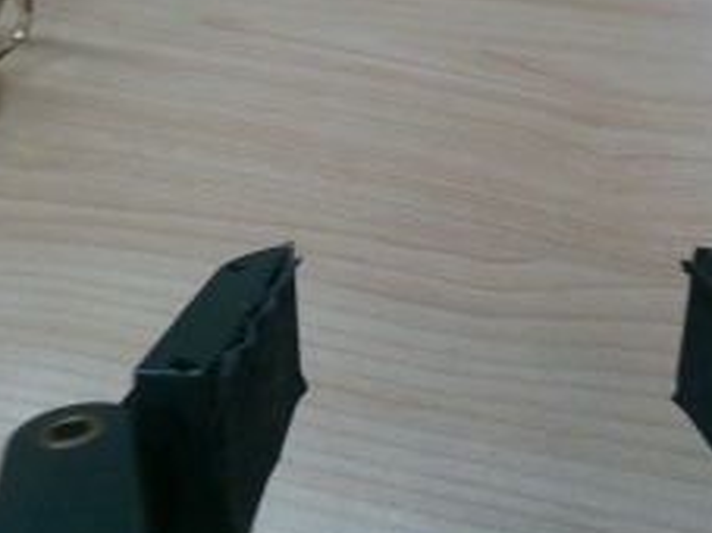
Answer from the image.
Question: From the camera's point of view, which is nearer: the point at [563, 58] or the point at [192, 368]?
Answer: The point at [192, 368].

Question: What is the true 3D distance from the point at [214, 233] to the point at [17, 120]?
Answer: 3.8 inches.

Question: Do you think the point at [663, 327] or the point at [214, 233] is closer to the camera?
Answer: The point at [663, 327].

